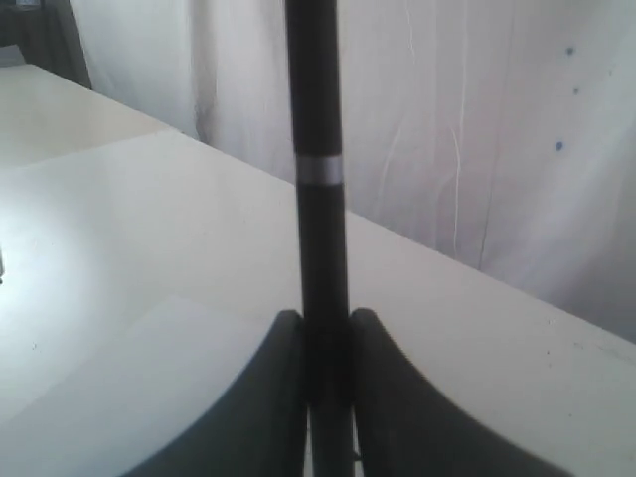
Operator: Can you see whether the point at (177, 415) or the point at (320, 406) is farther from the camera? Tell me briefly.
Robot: Looks like the point at (177, 415).
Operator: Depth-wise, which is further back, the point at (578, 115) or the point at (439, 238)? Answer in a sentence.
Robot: The point at (439, 238) is deeper.
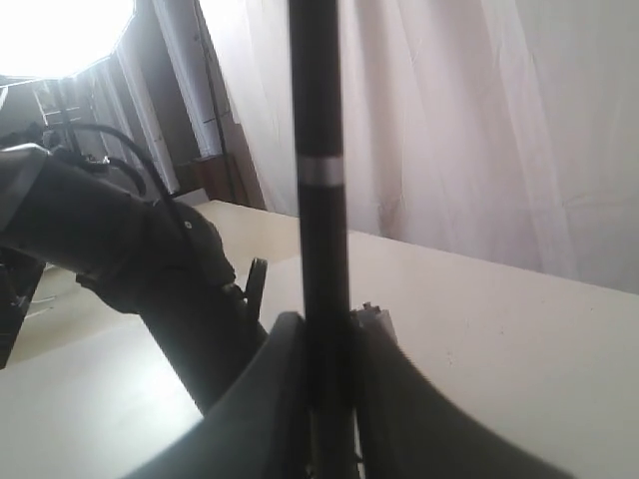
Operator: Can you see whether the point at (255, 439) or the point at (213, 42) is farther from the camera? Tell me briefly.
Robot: Looks like the point at (213, 42).
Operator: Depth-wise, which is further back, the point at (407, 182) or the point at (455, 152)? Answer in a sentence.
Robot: The point at (407, 182) is deeper.
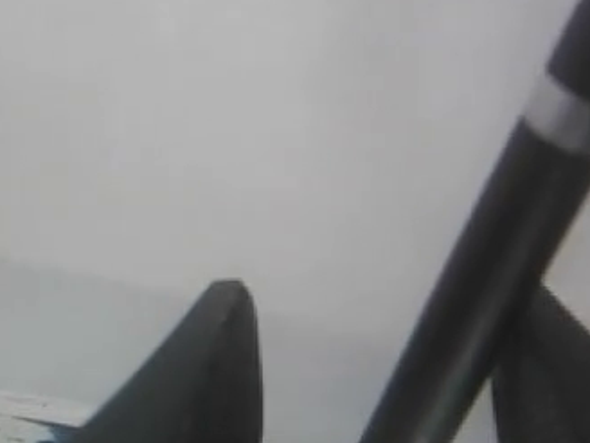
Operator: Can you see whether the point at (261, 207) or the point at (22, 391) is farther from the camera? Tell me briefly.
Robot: Looks like the point at (22, 391).
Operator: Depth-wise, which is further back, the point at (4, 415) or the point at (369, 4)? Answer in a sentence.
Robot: The point at (4, 415) is deeper.
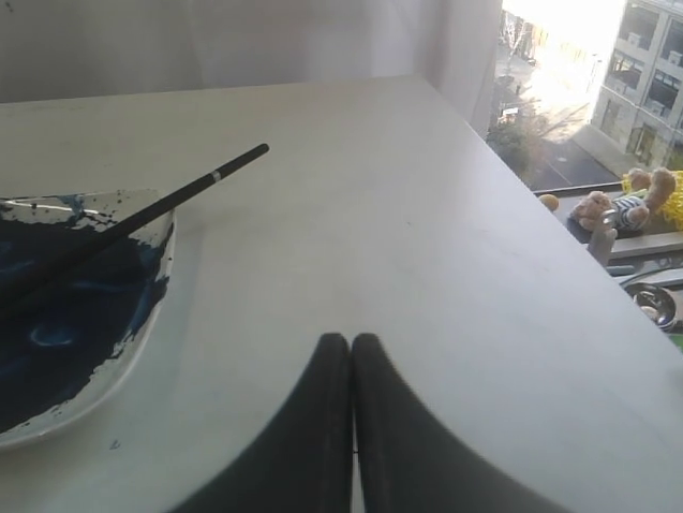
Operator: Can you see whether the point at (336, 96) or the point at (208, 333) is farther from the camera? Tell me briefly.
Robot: Looks like the point at (336, 96).
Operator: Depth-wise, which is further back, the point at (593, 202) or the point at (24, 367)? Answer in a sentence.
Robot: The point at (593, 202) is deeper.
